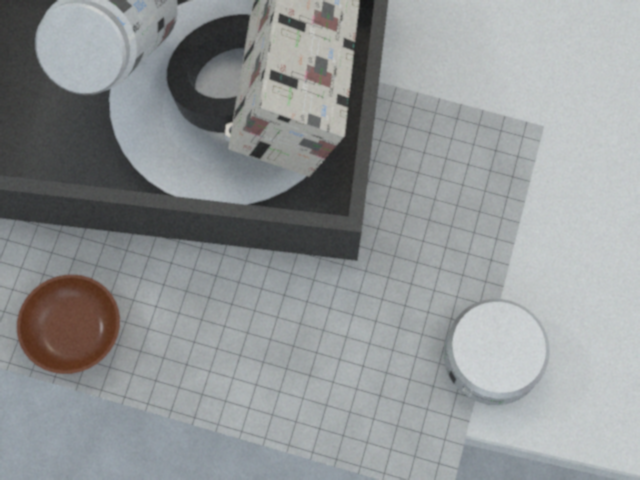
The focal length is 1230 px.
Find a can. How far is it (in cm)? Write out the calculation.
Pixel: (496, 351)
Edge pixels: (472, 399), (519, 305)
Size in the image = √((519 − 472)² + (399 − 305)²) = 105 px
Physical size ≈ 8.7 cm
Distance from the camera = focal length × physical size ÷ size in the image = 1230 × 8.7 ÷ 105 = 101.9 cm
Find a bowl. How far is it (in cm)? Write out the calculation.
Pixel: (68, 324)
Edge pixels: (17, 324), (119, 324)
Size in the image = 119 − 17 = 102 px
Physical size ≈ 8.5 cm
Distance from the camera = focal length × physical size ÷ size in the image = 1230 × 8.5 ÷ 102 = 102.5 cm
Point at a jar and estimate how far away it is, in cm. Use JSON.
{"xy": [100, 40], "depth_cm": 95.0}
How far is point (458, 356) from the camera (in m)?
1.008
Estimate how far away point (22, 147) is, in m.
1.098
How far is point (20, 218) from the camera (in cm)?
107.2
